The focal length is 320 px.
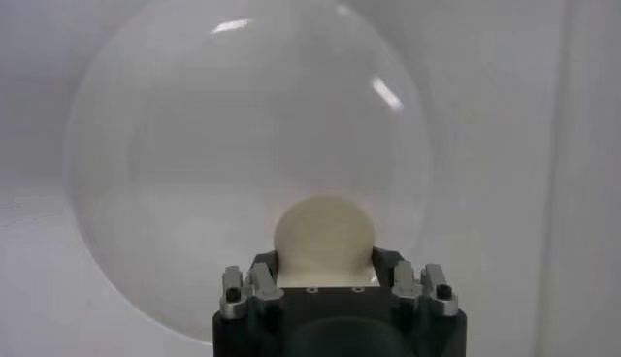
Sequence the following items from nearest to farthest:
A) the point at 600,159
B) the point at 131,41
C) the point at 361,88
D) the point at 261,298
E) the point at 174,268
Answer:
the point at 261,298 < the point at 131,41 < the point at 174,268 < the point at 361,88 < the point at 600,159

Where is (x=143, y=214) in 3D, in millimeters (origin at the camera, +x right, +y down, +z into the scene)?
(-138, 25, 258)

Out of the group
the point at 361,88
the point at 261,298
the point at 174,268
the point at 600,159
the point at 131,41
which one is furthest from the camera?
the point at 600,159

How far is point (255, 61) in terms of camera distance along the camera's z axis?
0.882 ft

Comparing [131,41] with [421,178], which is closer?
[131,41]

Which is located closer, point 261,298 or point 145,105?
point 261,298

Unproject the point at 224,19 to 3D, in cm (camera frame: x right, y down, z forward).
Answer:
(-7.1, -13.1, 25.4)

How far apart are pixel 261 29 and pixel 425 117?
18.0 centimetres

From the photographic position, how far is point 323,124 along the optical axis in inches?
11.54

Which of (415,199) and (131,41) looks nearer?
(131,41)

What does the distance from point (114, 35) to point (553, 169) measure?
18.46 inches

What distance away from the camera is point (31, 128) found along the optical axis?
0.24m

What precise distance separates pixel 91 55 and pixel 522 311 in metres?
0.52

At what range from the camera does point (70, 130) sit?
231mm

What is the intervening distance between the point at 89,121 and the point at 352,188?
22.2 centimetres

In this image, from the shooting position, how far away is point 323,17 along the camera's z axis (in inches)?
10.72

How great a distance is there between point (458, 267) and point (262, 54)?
0.991 ft

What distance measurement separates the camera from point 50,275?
0.25 m

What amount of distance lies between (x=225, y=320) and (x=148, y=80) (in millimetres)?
198

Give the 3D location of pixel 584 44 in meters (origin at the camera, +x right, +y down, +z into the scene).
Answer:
(0.319, -0.165, 0.372)

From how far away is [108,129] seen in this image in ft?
0.79

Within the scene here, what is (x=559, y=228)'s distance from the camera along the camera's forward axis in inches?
15.49

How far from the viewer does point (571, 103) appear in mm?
378
